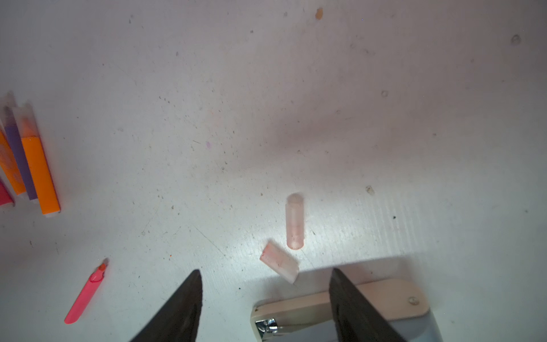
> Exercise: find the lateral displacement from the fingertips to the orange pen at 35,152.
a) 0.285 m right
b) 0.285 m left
b
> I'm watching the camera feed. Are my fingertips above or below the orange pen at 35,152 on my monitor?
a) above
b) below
b
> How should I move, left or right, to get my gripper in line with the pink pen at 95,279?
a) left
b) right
a
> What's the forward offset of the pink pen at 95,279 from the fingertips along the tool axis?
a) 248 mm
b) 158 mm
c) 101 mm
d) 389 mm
c
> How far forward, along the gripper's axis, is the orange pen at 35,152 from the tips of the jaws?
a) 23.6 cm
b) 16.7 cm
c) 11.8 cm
b
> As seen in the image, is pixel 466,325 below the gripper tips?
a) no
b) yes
b
